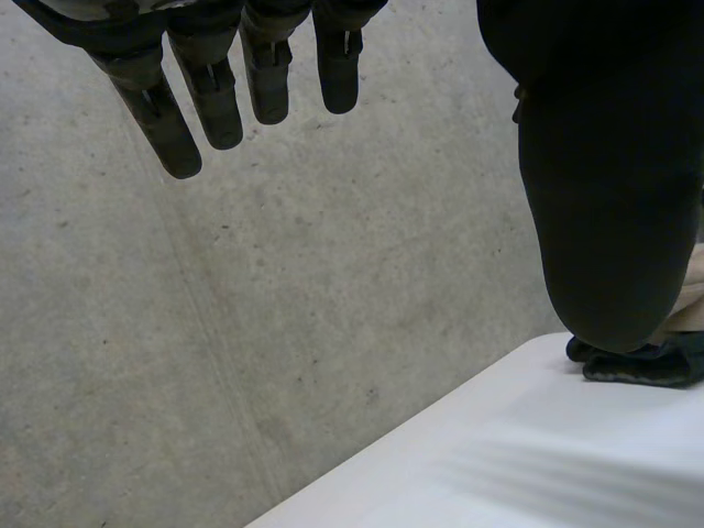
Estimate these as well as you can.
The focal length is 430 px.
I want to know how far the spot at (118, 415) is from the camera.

Looks like 57.2 cm.

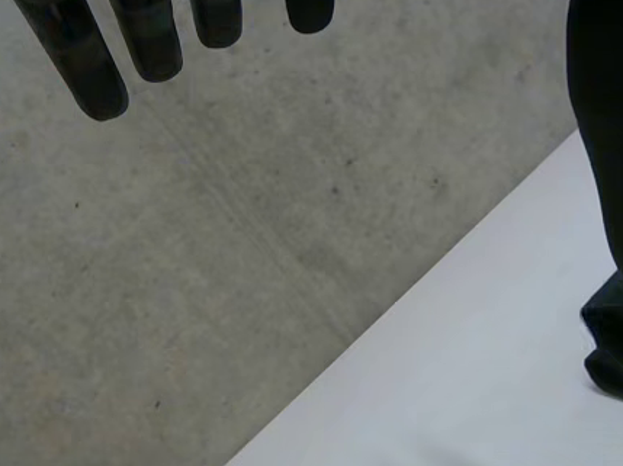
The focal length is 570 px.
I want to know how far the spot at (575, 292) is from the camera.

Looks like 41.9 cm.

